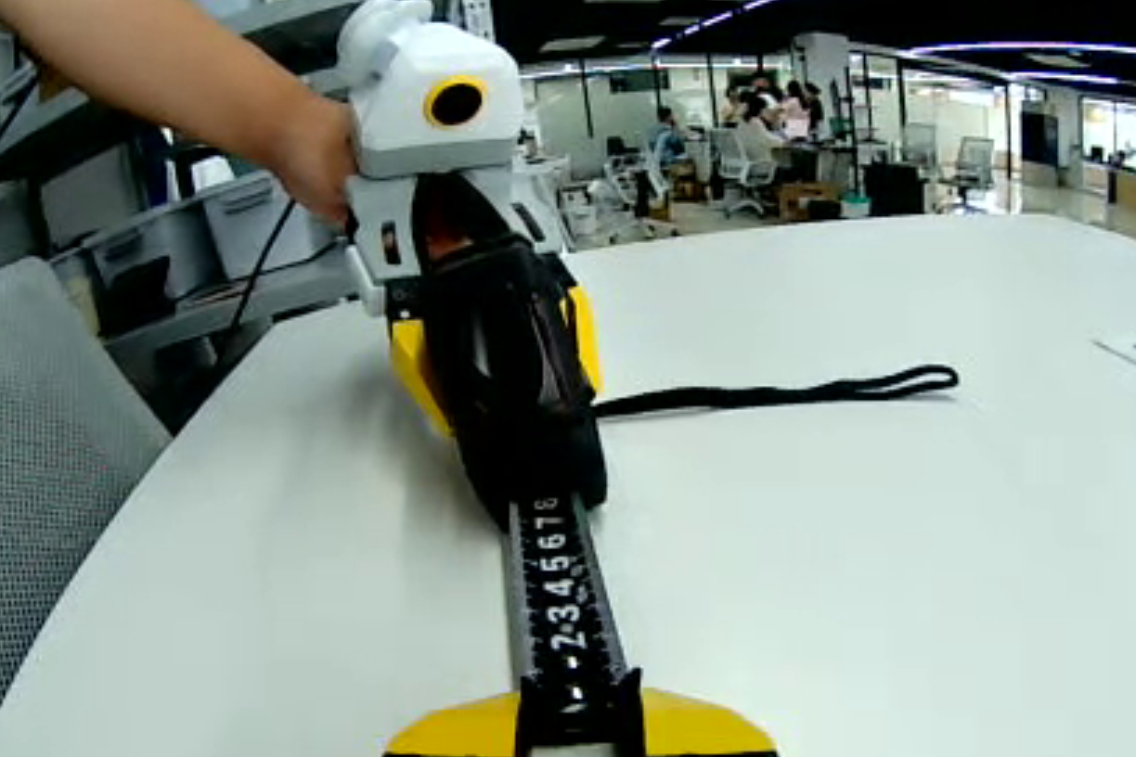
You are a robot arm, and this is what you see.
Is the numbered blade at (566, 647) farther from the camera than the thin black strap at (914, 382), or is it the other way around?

thin black strap

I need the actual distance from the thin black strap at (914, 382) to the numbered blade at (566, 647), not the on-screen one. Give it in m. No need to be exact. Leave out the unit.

0.22

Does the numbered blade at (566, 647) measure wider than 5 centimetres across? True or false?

false

